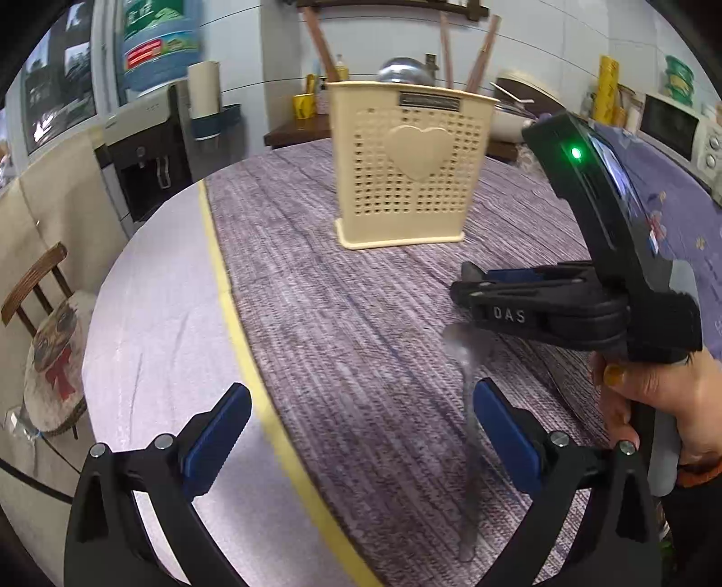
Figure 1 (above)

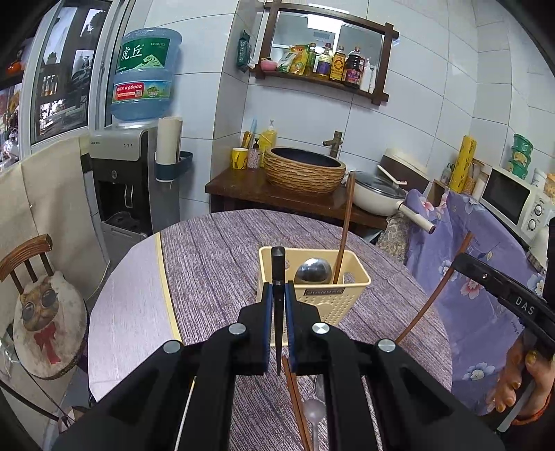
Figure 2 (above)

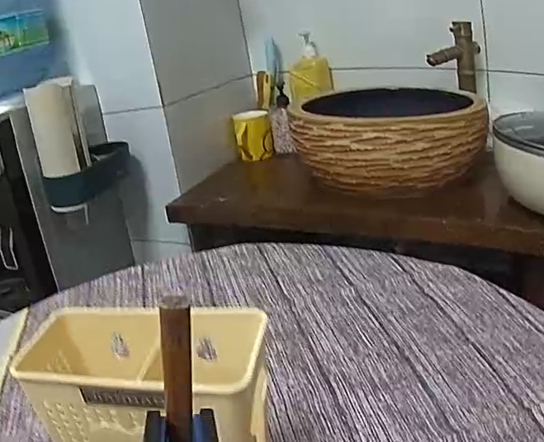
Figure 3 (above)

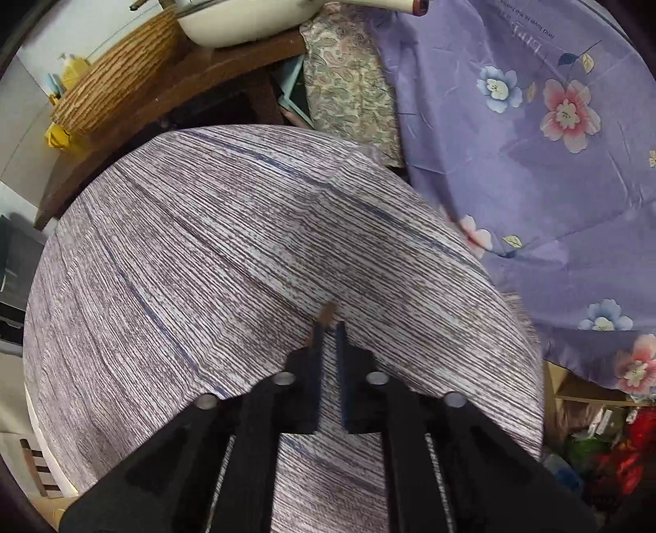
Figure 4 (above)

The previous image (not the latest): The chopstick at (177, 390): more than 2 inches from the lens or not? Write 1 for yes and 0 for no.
1
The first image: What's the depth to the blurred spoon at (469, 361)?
6.9 inches or so.
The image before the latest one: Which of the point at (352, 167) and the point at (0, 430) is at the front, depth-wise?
The point at (0, 430), by the look of it.
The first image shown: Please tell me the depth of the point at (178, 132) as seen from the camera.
20.0 inches or so.
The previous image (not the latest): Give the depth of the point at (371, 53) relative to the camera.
45.1 inches, roughly.
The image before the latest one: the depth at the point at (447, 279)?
Depth: 23.4 inches.
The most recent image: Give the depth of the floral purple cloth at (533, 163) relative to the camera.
Maybe 15.2 inches.
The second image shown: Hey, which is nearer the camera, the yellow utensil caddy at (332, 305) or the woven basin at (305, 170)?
Closer: the yellow utensil caddy
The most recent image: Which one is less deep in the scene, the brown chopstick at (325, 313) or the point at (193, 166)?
Pretty sure it's the brown chopstick at (325, 313).
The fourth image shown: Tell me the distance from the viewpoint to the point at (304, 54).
That's 12.9 inches.
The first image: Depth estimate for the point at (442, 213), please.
9.8 inches.
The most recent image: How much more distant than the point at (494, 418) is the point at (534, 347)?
0.8 inches.
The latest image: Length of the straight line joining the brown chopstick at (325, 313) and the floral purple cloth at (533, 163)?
approx 22.7 inches
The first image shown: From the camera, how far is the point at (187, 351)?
It's roughly 7.0 inches from the lens.
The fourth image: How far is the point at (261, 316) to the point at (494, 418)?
6.8 inches or so.
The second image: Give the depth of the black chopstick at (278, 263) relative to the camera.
About 4.9 inches.
